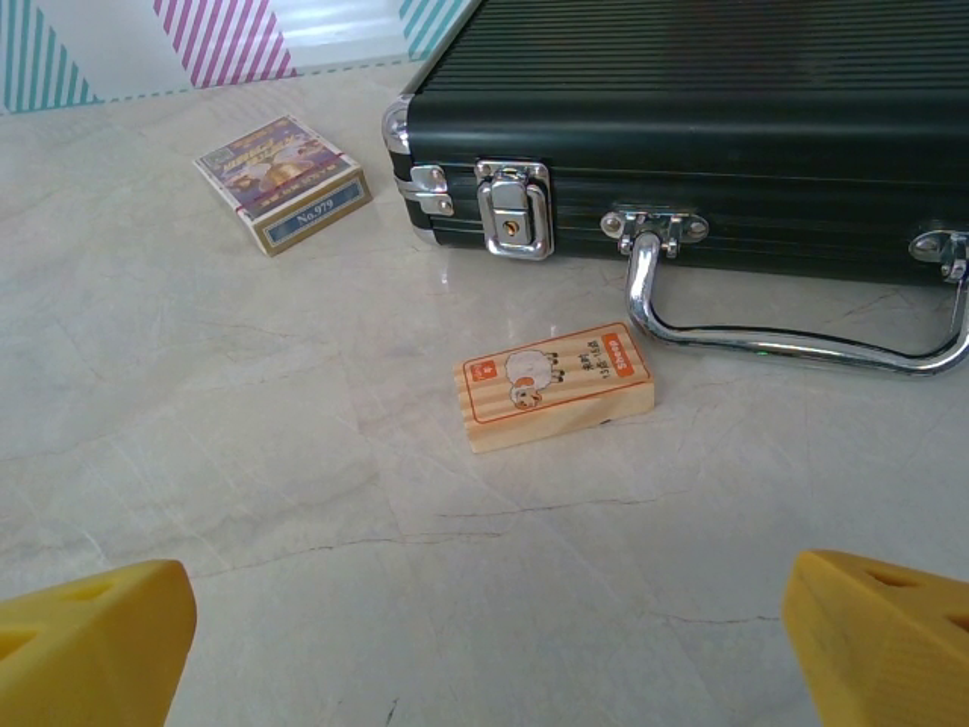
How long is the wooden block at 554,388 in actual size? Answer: around 6 centimetres
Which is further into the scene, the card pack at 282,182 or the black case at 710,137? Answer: the card pack
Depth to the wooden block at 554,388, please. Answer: around 19 centimetres
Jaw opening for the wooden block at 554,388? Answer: around 3 centimetres
